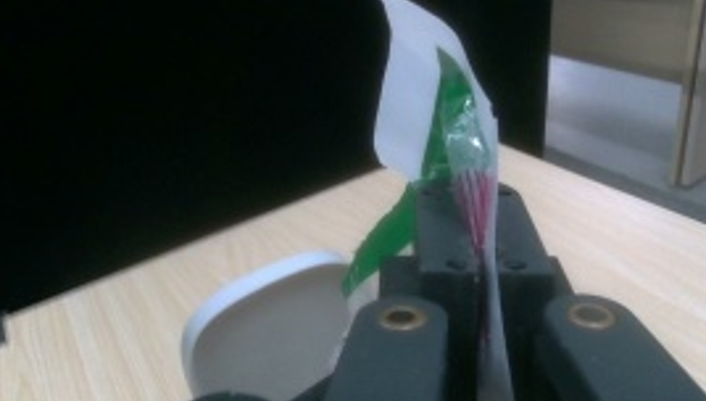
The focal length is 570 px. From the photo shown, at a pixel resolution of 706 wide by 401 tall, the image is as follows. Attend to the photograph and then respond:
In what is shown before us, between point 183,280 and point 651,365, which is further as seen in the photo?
point 183,280

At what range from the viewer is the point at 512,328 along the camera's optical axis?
7.7cm

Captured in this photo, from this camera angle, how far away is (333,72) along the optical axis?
44.36 inches

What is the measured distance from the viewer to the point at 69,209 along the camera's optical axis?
3.258 feet

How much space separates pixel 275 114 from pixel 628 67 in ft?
3.92

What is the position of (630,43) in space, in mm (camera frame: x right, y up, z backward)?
(848, 478, -1659)

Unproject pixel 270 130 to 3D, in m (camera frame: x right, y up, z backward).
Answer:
(-0.153, 0.132, -1.093)

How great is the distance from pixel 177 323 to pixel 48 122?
61.7 cm

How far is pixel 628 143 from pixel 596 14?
0.53 m

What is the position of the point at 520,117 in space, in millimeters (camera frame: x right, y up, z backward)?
(416, 206, -1385)

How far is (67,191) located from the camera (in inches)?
38.70

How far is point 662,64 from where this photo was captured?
1596mm

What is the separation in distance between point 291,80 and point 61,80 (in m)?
0.38

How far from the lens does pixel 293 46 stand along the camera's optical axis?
1.08m

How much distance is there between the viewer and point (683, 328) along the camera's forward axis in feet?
1.27

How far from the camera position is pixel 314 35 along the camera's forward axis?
1091 mm

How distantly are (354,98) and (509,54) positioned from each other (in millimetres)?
407

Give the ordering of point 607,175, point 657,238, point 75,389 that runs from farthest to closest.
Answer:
point 607,175 → point 657,238 → point 75,389

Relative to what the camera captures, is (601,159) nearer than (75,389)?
No

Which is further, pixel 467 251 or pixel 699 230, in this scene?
pixel 699 230

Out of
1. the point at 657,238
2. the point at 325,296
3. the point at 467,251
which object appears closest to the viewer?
the point at 467,251

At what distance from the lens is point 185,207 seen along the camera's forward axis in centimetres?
105.7

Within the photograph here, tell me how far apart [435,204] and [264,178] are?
1028 mm
